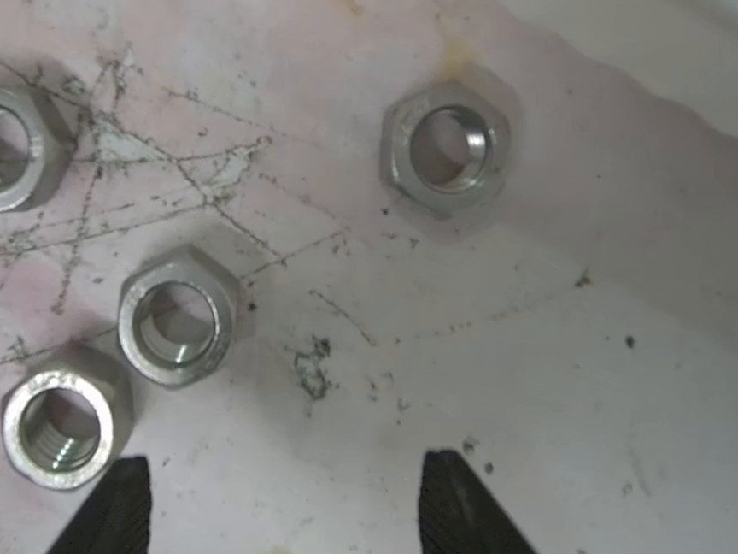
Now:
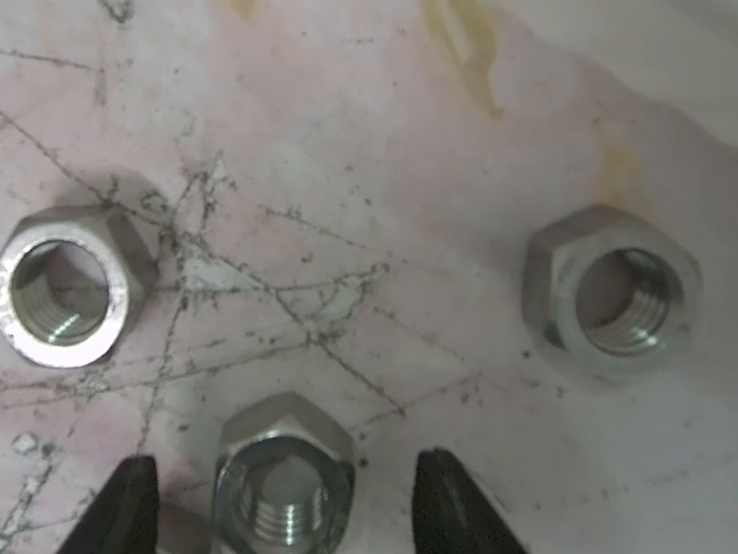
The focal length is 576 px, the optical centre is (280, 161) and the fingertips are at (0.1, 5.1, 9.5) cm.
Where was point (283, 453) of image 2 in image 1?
[180, 291]
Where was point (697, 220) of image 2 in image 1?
[519, 98]
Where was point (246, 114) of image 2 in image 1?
[151, 11]
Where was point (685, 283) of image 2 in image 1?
[498, 136]
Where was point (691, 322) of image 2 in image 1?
[503, 167]
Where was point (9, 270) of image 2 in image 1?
out of view
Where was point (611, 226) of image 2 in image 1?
[440, 89]
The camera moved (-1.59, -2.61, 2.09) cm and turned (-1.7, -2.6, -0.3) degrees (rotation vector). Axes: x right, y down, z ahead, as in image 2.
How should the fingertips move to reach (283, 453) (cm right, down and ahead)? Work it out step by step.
In image 1: (180, 291)
Lens distortion: small
Corrected for the turn = (180, 291) rotated by (1.7, 2.6, 0.3) degrees = (207, 272)
Shift in y = 272 - 453 = -181 px
Pixels from centre = 272 - 161 = 111 px
Depth = (focal length * move down - pixels from centre * move ahead) / shift = (576 * (-2.61) - 111 * 2.09) / (-181) = (-1503.36 - 231.99) / (-181) = -1735.35 / (-181) = 9.6 cm
Right of the camera ~ 0.1 cm
Down from the camera ~ 4.5 cm
Offset = (right, down, depth) - fingertips = (0.1, 4.5, 9.6) - (0.1, 5.1, 9.5) = (0.0, -0.6, 0.1) cm
Would the fingertips close on that exact spot? yes
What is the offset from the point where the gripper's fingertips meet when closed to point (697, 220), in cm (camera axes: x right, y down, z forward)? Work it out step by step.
In image 1: (519, 98)
Lens distortion: small
Corrected for the turn = (519, 98) rotated by (1.7, 2.6, 0.3) degrees = (552, 81)
Shift in x = 552 - 697 = -145 px
Pixels from centre = 552 - 280 = 272 px
Depth = (focal length * move right - pixels from centre * move ahead) / shift = (576 * (-1.59) - 272 * 2.09) / (-145) = (-915.84 - 568.48) / (-145) = -1484.32 / (-145) = 10.2 cm
Right of the camera = (x - centre x) * depth / focal length = (697 - 280) * 10.2 / 576 = 7.4 cm
Down from the camera = (y - centre y) * depth / focal length = (220 - 161) * 10.2 / 576 = 1.0 cm
Offset = (right, down, depth) - fingertips = (7.4, 1.0, 10.2) - (0.1, 5.1, 9.5) = (7.3, -4.1, 0.7) cm
Would the fingertips close on that exact spot? no
